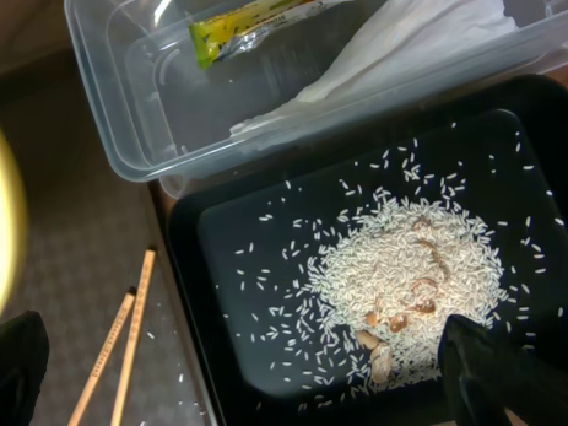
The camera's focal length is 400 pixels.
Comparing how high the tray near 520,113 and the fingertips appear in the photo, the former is higher.
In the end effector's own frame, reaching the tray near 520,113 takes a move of 196 millimeters to the right, 14 millimeters up and 207 millimeters forward.
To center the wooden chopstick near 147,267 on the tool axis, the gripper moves 74 millimeters to the left and 108 millimeters down.
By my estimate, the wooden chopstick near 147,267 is 320 millimeters from the camera.
